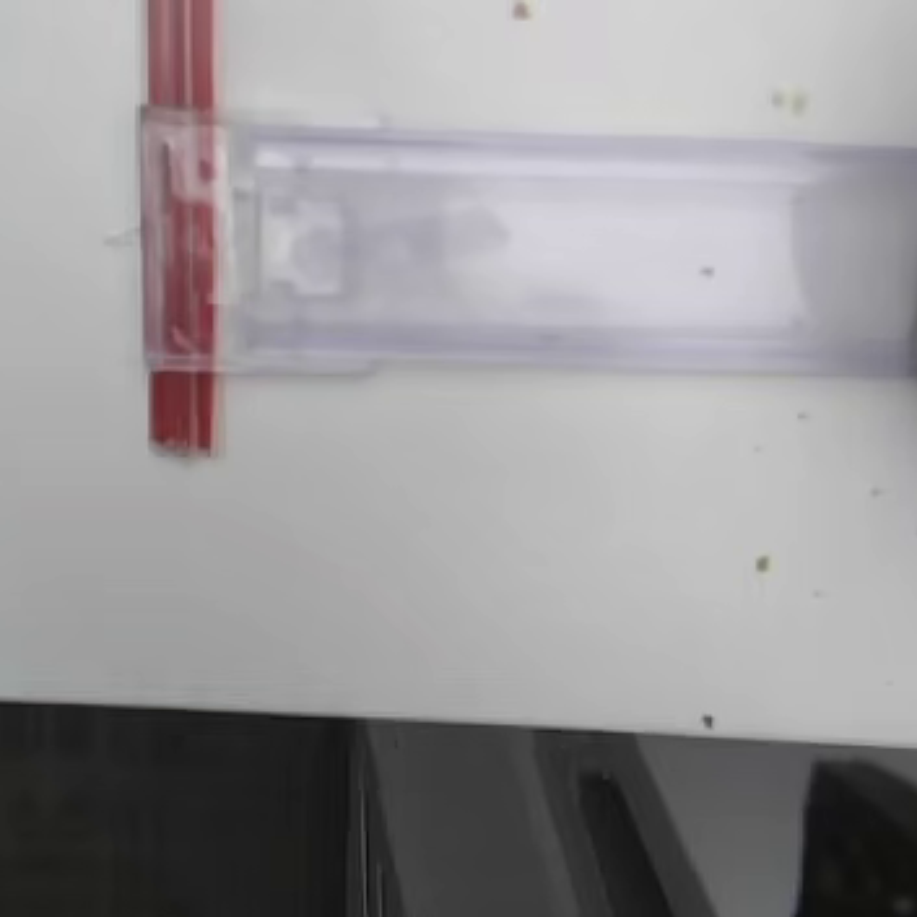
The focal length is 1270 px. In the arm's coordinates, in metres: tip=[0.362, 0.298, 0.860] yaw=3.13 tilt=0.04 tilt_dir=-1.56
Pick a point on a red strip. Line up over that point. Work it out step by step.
Red strip: pixel (180, 222)
Where the gripper would land: (357, 537)
Offset right in the image ≈ -0.028 m
Offset up in the image ≈ 0.052 m
Image right, in the arm's axes = (cos(yaw), sin(yaw)) = (cos(3.13), sin(3.13)) = (-1.000, 0.012)
Image up, in the arm's axes = (-sin(yaw), cos(yaw)) = (-0.012, -1.000)
Move = offset right × image right + offset up × image up = -0.028 × (-1.000, 0.012) + 0.052 × (-0.012, -1.000) = (0.027, -0.052) m
New position = tip + move = (0.362, 0.298) + (0.027, -0.052) = (0.389, 0.246) m
Length of the move = √(0.027² + (-0.052)²) = 0.059 m
Lined up before moving (within 0.02 m)? 0.059 ≥ 0.02, so no
